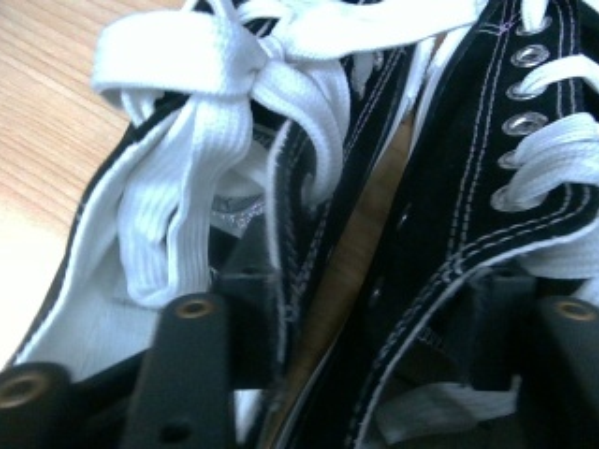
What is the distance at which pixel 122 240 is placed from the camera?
3.81 inches

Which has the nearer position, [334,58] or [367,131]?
[334,58]

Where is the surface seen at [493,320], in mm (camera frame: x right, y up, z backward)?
(35, -17, -72)

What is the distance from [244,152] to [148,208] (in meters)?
0.027

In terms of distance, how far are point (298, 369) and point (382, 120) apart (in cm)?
8.9

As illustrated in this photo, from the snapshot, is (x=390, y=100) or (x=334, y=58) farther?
(x=390, y=100)

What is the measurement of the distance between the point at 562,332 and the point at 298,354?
96mm

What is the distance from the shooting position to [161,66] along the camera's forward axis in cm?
6.8

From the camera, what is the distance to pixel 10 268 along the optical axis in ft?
0.482

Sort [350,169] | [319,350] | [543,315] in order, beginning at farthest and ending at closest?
[319,350] → [350,169] → [543,315]

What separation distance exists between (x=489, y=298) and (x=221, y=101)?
0.059m

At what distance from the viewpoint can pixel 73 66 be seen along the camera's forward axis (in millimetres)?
169

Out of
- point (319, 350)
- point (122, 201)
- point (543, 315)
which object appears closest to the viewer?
point (543, 315)

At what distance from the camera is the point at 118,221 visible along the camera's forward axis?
0.093m

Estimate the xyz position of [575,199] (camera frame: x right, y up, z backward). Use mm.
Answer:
(48, 4, -69)

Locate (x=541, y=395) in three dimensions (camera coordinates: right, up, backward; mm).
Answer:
(38, -27, -62)

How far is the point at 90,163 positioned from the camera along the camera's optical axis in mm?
158

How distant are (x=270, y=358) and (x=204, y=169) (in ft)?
0.124

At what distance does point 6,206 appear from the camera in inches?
6.01

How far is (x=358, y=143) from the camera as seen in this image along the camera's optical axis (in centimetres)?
11.5

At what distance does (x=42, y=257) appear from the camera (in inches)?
5.84

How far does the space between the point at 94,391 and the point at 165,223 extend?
0.038m

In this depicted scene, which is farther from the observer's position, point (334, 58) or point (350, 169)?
point (350, 169)
